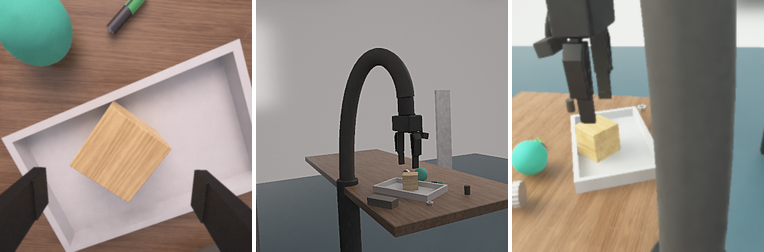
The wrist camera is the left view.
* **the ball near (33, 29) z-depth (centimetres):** 11.6
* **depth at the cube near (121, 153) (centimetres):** 13.1
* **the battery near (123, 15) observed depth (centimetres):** 15.6
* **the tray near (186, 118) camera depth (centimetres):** 18.4
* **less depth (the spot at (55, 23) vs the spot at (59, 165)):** spot at (55, 23)
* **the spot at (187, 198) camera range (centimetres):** 19.5
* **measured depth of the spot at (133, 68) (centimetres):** 17.5
